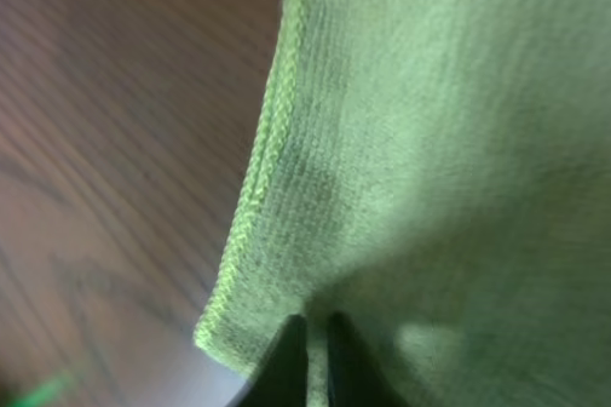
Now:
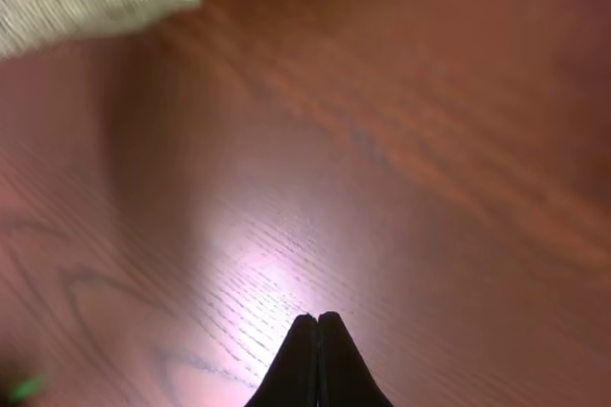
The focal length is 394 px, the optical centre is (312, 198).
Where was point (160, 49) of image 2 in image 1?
out of view
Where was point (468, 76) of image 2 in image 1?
out of view
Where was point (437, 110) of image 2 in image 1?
out of view
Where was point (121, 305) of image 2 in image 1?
[174, 358]
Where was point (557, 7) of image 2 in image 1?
out of view
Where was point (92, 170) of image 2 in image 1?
[101, 47]
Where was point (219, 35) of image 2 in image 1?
out of view
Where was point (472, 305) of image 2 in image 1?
out of view
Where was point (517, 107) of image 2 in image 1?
out of view
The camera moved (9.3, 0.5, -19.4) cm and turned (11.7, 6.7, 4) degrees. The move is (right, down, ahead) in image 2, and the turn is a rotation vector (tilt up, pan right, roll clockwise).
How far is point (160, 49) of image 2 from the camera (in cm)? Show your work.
Match in image 1: out of view, so can't triangulate
Depth by eye ≈ 29.7 cm
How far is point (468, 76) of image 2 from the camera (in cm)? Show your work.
Match in image 1: out of view, so can't triangulate
Depth by eye ≈ 23.0 cm
